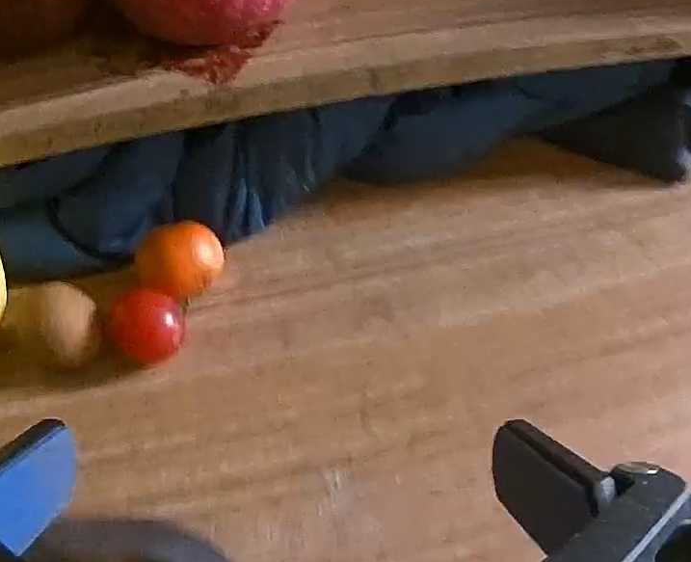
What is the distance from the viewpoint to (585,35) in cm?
23.7

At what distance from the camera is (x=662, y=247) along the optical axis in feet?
0.857

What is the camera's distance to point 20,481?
0.333 ft

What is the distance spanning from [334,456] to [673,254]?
0.152 metres

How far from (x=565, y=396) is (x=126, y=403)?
0.463ft

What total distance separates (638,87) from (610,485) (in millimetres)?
225

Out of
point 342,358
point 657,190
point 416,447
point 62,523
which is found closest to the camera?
point 62,523

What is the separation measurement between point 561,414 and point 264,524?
0.097m

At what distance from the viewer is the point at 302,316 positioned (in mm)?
245

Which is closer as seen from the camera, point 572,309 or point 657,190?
point 572,309

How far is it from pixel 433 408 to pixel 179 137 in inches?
5.07

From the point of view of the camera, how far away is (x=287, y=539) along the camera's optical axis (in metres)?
0.193

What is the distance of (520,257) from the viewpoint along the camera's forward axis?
0.259m

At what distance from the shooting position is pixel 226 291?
25.2 cm

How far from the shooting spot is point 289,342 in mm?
238

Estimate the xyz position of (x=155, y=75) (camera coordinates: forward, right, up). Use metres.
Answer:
(0.224, -0.062, 0.067)

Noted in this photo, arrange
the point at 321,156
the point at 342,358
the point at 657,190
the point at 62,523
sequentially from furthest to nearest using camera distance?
the point at 657,190
the point at 321,156
the point at 342,358
the point at 62,523

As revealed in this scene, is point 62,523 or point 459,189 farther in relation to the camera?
point 459,189

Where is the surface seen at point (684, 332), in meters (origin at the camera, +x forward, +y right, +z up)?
(0.235, 0.121, -0.019)

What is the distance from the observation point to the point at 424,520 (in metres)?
0.197

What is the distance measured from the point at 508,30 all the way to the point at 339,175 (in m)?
0.091

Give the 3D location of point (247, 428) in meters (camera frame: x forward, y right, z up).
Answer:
(0.218, -0.030, -0.046)

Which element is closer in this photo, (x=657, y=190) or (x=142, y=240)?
(x=142, y=240)
